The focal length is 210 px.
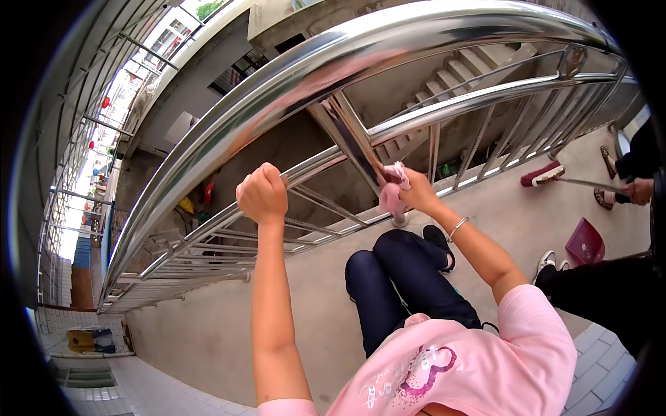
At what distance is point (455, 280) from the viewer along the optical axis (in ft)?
2.781

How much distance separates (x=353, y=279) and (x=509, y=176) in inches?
37.86

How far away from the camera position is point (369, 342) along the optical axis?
55.8 cm

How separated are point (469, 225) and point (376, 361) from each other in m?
0.301

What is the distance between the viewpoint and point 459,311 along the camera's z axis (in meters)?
0.479

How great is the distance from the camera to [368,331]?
1.844 ft

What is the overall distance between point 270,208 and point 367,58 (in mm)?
260

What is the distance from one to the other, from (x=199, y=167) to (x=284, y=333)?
0.257 m

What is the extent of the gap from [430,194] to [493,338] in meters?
0.301

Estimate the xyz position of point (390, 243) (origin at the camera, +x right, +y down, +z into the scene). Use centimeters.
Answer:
(13.7, 6.3, 59.5)

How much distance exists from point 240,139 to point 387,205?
0.368 metres

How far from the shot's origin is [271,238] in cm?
32.8

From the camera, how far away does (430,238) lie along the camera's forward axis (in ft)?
3.002

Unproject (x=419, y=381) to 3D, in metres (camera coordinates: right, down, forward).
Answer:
(0.098, 0.203, 0.202)

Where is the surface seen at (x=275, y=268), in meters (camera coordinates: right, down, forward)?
(-0.101, 0.073, 0.312)

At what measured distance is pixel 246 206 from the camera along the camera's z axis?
342mm

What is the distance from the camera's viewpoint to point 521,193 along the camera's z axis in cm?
75.9

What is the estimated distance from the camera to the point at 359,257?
0.631 metres
